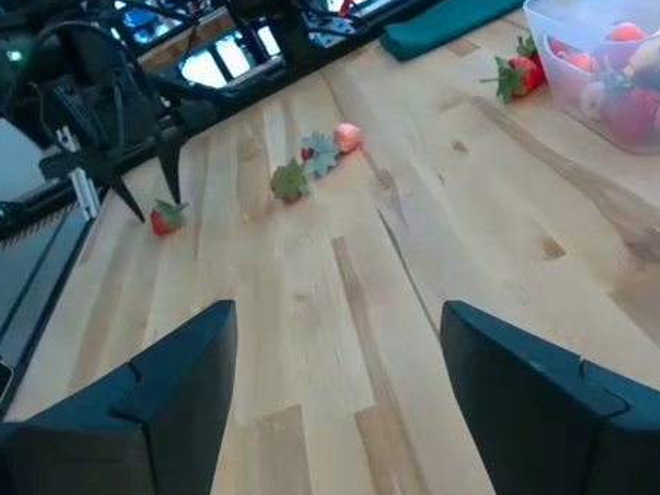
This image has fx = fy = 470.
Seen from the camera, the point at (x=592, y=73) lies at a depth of 301 mm.
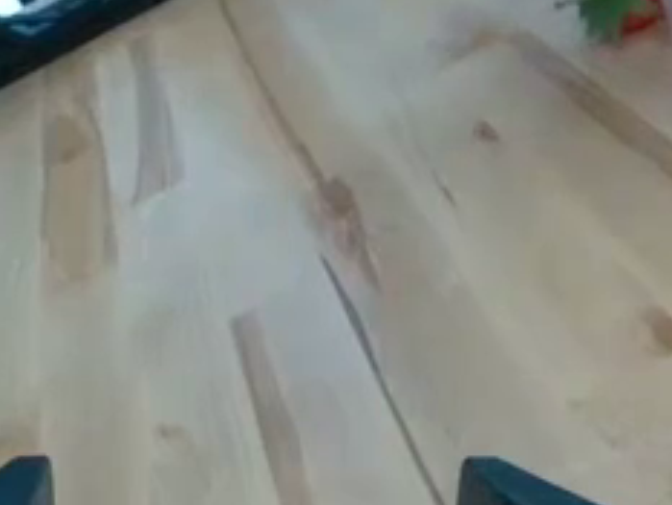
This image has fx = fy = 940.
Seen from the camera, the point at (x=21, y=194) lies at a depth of 547 mm.
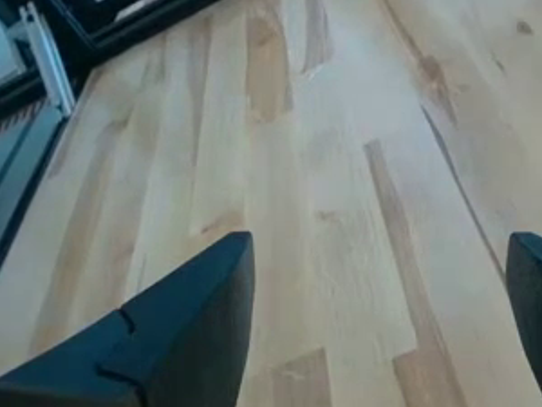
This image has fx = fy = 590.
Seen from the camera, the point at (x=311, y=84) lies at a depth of 460 mm.
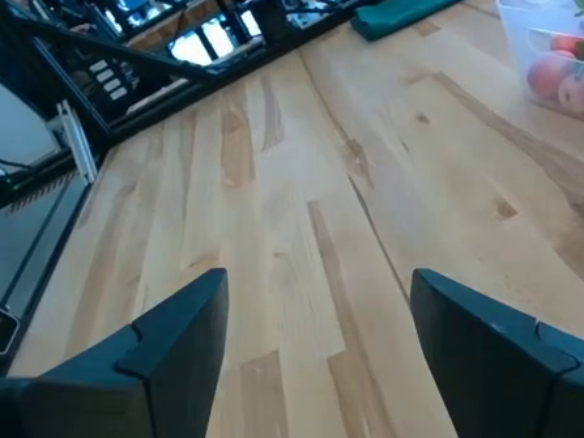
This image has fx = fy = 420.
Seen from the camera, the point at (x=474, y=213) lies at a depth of 284 mm.
